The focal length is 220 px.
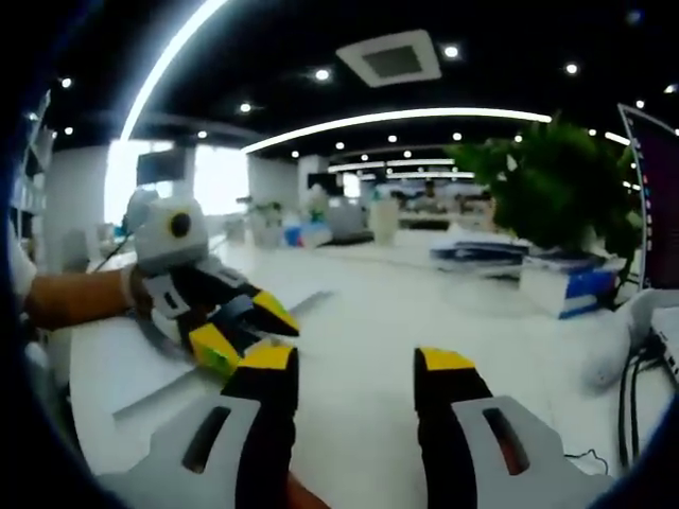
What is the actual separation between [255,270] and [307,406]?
1.143ft

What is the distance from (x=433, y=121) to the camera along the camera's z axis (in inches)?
157.12

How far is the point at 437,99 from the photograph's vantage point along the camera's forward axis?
3.035 meters

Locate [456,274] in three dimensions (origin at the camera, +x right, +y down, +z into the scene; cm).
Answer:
(18.0, 4.7, 35.7)

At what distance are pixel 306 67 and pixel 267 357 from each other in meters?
3.339

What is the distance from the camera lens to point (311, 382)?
13.1 centimetres

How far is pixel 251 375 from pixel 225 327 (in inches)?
2.89

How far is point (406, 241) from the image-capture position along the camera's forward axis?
71.9 cm

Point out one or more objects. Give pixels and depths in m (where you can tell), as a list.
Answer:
- punch [234, 314]: 0.134 m
- blue-and-white box [561, 280]

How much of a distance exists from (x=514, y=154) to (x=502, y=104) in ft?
13.700

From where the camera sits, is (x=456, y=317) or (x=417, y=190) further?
(x=417, y=190)

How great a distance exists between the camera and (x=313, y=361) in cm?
15.5

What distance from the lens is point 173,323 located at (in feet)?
0.381

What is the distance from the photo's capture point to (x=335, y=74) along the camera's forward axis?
8.236 ft

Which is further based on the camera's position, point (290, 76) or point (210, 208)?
point (210, 208)

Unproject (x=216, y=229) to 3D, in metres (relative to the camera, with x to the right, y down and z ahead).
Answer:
(-2.859, -0.365, 4.170)

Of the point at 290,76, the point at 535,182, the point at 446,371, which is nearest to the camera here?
the point at 446,371

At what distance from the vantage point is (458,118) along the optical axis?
367.1 centimetres
